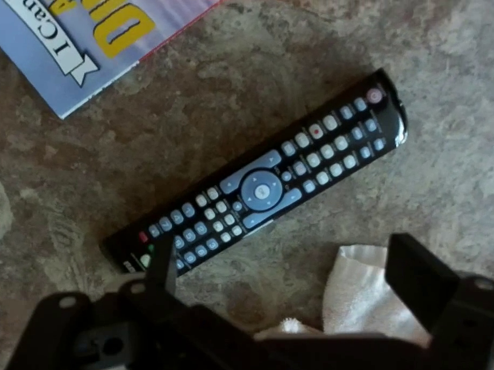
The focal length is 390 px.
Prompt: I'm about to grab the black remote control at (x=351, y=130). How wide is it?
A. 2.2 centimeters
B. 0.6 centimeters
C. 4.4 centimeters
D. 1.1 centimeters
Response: C

